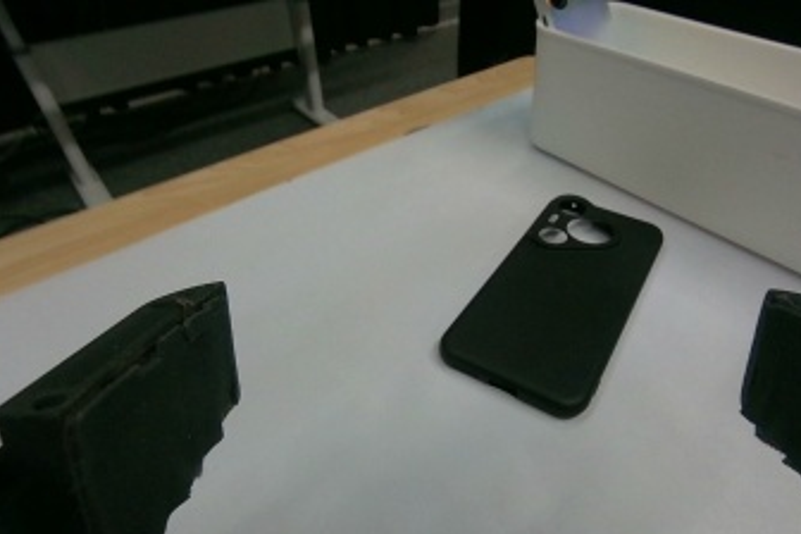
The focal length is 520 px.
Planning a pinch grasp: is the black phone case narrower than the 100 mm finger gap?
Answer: yes
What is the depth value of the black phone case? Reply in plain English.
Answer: 259 mm from the camera.
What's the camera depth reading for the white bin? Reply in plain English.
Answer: I'd estimate 281 mm.
